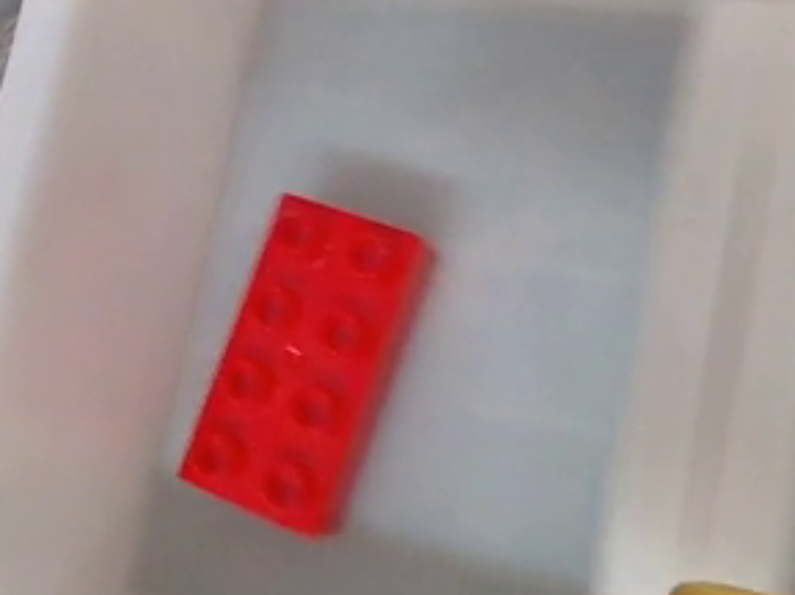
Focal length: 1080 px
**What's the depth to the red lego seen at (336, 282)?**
21.8 centimetres.

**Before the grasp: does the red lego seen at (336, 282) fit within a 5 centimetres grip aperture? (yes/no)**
Yes.

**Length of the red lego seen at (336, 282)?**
6.2 centimetres.

